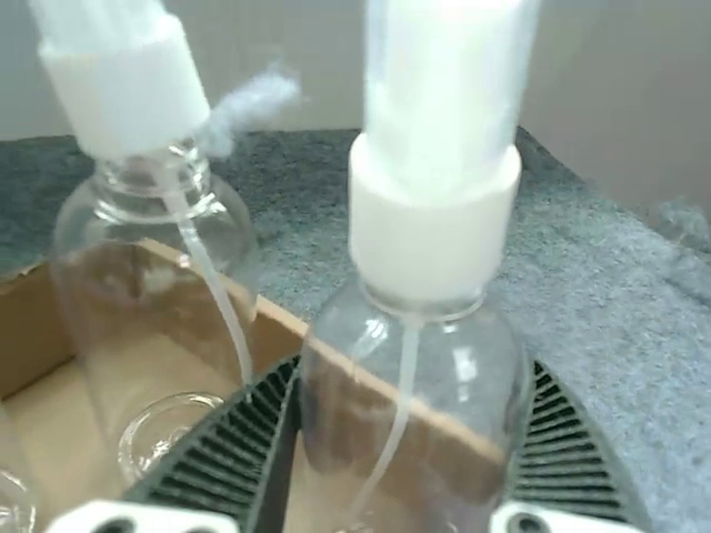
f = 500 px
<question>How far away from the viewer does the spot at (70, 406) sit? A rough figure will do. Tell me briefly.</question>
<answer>Depth: 17 centimetres.</answer>
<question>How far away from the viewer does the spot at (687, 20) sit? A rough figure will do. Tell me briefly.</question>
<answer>Depth: 43 centimetres.</answer>
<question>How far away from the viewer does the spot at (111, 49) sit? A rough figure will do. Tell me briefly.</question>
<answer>Depth: 7 centimetres.</answer>
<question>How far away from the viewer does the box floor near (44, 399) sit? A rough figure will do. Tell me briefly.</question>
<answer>Depth: 17 centimetres.</answer>
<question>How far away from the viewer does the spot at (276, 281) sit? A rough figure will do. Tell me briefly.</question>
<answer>Depth: 23 centimetres.</answer>
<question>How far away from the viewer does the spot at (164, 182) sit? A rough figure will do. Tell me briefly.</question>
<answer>Depth: 9 centimetres.</answer>
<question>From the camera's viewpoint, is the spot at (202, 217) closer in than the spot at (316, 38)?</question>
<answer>Yes</answer>
